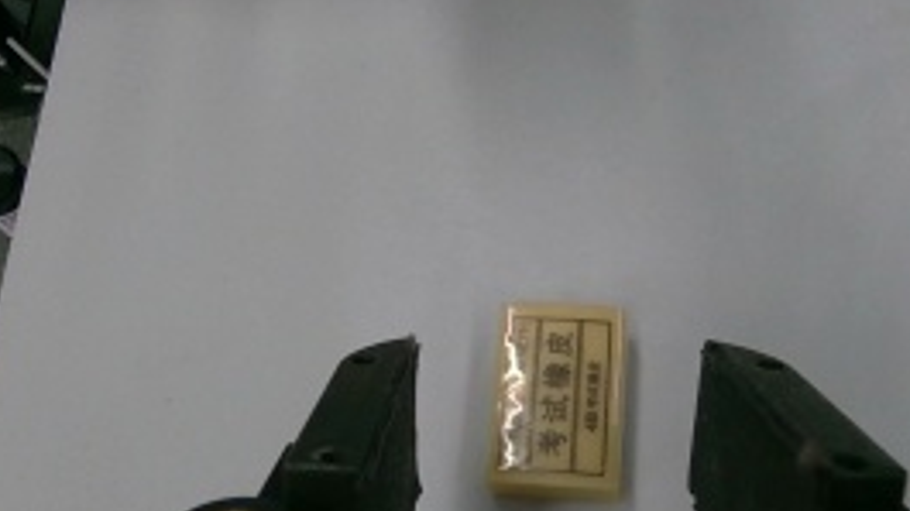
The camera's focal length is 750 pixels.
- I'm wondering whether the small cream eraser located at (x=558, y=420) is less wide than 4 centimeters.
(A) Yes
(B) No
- A
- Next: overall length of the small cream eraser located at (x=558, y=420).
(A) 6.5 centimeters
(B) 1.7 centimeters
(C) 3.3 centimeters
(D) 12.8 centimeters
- C
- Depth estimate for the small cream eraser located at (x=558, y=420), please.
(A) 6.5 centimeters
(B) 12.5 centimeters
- B
